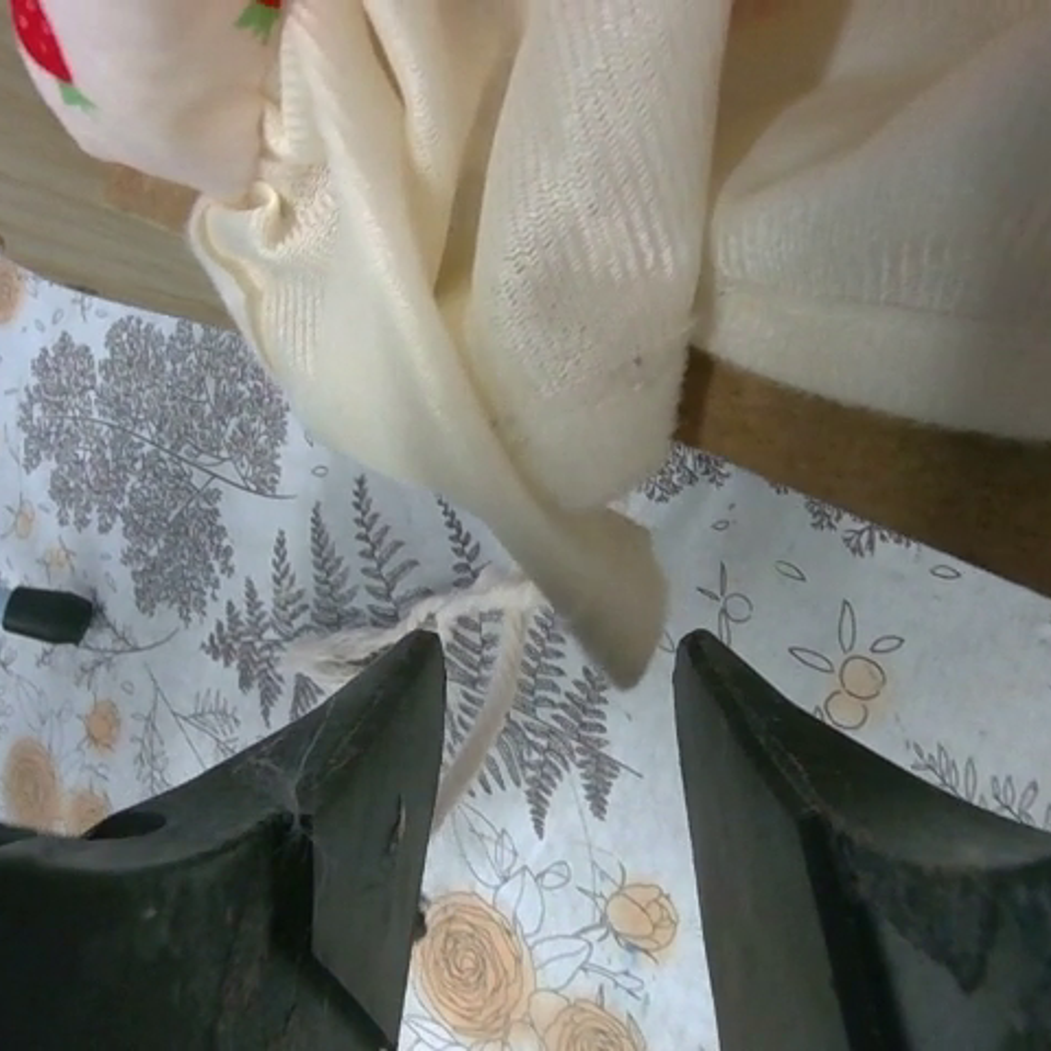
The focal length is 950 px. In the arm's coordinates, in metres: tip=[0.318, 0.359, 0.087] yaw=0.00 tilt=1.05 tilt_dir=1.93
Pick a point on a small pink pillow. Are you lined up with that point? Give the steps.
Small pink pillow: pixel (145, 66)
Going straight down, the gripper lands at: (746, 634)
Error right in the picture ≈ 0.005 m (as if seen from straight overhead; perspective puts the point's pixel left of the landing spot)
Error up in the picture ≈ 0.058 m
Picture right, in the arm's axes = (cos(yaw), sin(yaw)) = (cos(0.00), sin(0.00)) = (1.000, 0.000)
Picture up, in the arm's axes = (-sin(yaw), cos(yaw)) = (0.000, 1.000)
Move = error right × picture right + error up × picture up = 0.005 × (1.000, 0.000) + 0.058 × (0.000, 1.000) = (0.005, 0.058) m
Goal = tip + move = (0.318, 0.359) + (0.005, 0.058) = (0.323, 0.417) m
Distance to move = √(0.005² + 0.058²) = 0.058 m
Lined up (within 0.02 m)? 0.058 ≥ 0.02, so no
